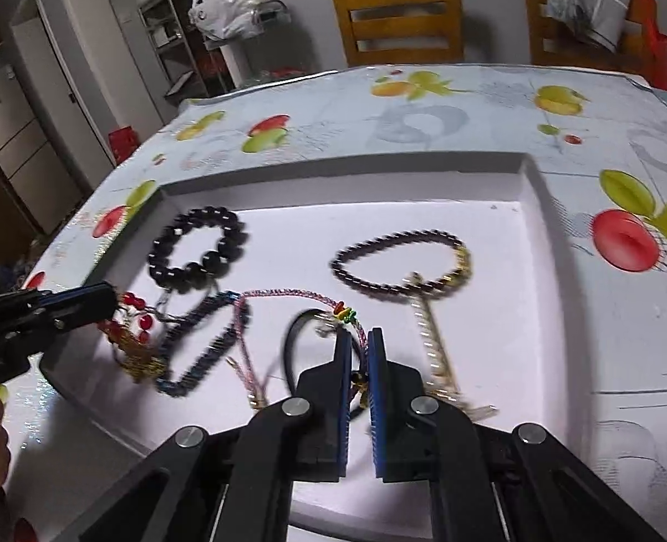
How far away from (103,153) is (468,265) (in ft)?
11.897

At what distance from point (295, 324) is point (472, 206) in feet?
0.419

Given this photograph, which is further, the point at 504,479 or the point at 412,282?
the point at 412,282

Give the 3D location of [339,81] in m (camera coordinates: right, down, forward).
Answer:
(0.004, -0.265, 0.428)

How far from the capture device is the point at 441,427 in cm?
7.0

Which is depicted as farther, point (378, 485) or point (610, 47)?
point (610, 47)

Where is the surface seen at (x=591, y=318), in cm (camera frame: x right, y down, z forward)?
(12.8, 2.5, 13.3)

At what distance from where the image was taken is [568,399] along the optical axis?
9.3 centimetres

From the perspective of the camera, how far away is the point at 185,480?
0.181 feet

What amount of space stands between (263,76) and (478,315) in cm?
110.8

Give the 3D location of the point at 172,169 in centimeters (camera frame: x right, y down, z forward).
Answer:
(-20.4, -12.5, 38.3)

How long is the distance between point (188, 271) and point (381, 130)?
8.42 inches

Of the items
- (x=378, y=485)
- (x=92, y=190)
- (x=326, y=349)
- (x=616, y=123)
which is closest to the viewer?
(x=378, y=485)

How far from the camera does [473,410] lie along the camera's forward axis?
0.399 ft

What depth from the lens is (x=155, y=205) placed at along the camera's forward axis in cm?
27.0

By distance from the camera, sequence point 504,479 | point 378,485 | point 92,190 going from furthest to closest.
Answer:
point 92,190
point 378,485
point 504,479

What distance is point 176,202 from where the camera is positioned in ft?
0.918

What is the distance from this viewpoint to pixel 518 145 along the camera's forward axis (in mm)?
237

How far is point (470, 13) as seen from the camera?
0.809m

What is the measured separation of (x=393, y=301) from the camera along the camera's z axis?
0.172 meters

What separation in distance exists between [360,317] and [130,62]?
258.3 centimetres

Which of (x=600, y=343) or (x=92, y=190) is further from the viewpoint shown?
(x=92, y=190)

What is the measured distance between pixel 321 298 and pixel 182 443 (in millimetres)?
122
